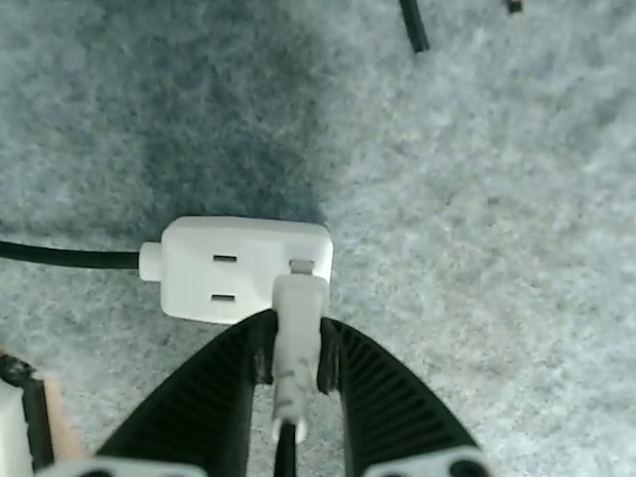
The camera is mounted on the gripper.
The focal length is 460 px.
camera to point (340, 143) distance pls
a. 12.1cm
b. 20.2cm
a

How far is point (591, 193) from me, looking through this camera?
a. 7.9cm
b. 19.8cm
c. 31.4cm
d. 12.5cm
d

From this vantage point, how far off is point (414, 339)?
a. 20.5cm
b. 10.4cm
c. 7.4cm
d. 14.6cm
d

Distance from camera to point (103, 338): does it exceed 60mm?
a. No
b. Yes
b

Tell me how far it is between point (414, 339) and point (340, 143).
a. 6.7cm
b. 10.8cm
a

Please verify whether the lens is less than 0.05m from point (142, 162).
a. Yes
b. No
b

